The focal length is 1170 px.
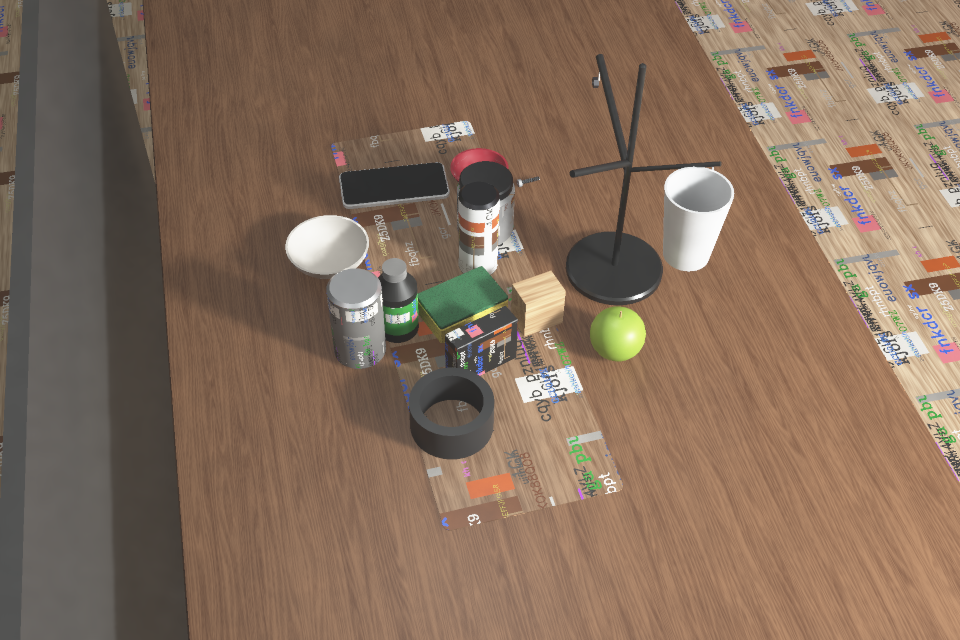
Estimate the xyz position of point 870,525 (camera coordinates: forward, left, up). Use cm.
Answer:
(133.2, -44.6, -23.5)

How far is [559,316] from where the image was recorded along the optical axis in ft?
4.966

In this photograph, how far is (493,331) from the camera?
4.652ft

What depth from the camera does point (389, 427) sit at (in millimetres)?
1414

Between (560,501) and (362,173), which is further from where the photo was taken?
(362,173)

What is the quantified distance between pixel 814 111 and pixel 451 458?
186.4 centimetres

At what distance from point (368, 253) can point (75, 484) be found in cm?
54.6

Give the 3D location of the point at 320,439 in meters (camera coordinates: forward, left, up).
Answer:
(1.401, 0.191, -0.143)

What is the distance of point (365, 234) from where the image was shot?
1.584 m

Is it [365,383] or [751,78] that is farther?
[751,78]

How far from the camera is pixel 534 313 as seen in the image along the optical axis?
1.485 m

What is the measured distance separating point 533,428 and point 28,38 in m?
0.776

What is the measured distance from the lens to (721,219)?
1376mm

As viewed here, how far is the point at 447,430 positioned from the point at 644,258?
41.1cm

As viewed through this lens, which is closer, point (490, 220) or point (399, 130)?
point (490, 220)

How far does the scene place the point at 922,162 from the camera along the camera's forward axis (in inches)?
108.94

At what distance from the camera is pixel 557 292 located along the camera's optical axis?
147.9cm
